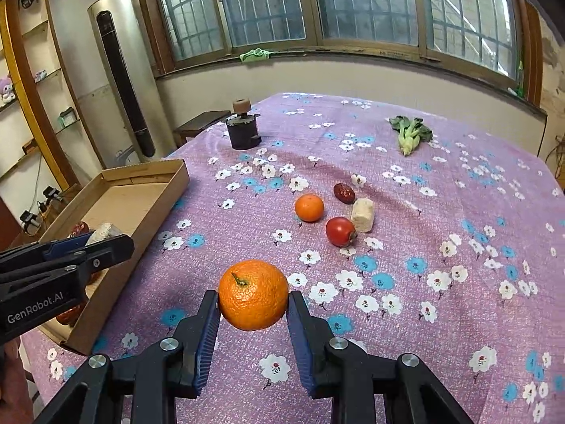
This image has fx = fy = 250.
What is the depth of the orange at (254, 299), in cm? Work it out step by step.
Physical size ≈ 3.3 cm
Opposite edges: (249, 260), (258, 330)
Size in pixels = √((258 - 249)² + (330 - 260)²) = 71 px
Depth = focal length × physical size / size in pixels = 250 × 3.3 / 71 = 11.6 cm
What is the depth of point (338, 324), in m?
0.185
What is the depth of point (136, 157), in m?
2.086
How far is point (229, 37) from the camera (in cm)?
131.5
